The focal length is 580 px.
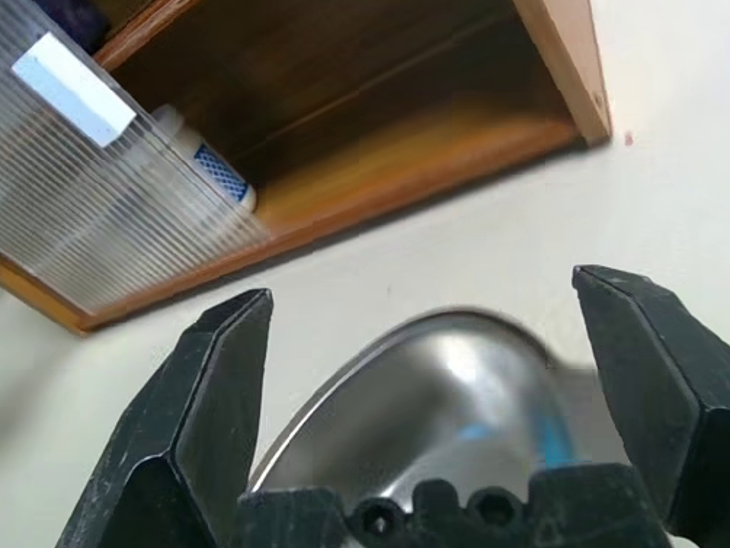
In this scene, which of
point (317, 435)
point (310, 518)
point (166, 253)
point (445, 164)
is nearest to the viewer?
point (310, 518)

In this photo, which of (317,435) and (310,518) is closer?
(310,518)

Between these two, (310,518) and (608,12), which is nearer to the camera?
(310,518)

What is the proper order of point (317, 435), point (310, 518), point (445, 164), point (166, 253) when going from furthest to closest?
point (166, 253) → point (445, 164) → point (317, 435) → point (310, 518)

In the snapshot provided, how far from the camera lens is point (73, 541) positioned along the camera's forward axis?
60 millimetres

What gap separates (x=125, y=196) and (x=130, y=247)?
2.19 inches

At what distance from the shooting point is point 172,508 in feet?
0.227

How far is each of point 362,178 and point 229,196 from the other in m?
0.094

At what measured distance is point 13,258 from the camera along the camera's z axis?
1.501ft

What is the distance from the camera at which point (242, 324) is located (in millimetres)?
93

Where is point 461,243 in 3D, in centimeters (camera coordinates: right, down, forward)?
(4.8, -1.5, 28.4)

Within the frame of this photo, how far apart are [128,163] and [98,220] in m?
0.070

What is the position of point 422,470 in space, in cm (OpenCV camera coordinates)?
(2.2, 7.6, 22.3)

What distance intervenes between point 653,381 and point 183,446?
6.2cm

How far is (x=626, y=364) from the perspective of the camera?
0.088 meters

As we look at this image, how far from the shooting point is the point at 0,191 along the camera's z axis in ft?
1.285

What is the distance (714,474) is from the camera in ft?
0.230

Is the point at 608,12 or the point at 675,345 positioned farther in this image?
the point at 608,12

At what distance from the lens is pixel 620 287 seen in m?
0.092

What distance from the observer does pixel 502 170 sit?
1.000 feet

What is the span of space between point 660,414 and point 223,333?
0.204 ft

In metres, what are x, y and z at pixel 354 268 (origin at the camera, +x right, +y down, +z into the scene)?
(-0.007, -0.004, 0.334)

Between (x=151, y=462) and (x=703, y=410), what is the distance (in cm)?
6.5
